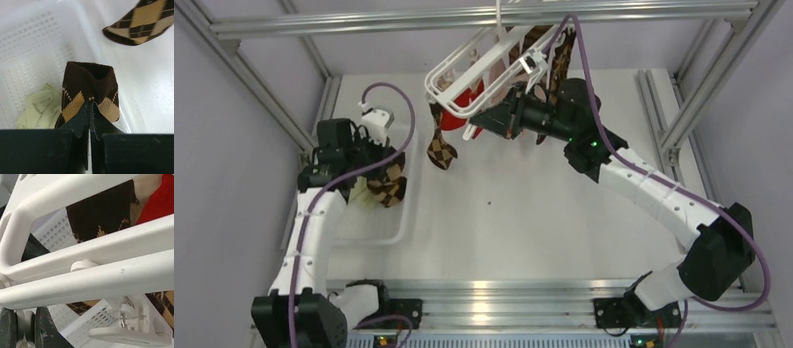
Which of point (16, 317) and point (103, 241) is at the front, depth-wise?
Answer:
point (103, 241)
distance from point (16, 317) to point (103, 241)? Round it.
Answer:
2 inches
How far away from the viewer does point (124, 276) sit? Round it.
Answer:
4 inches
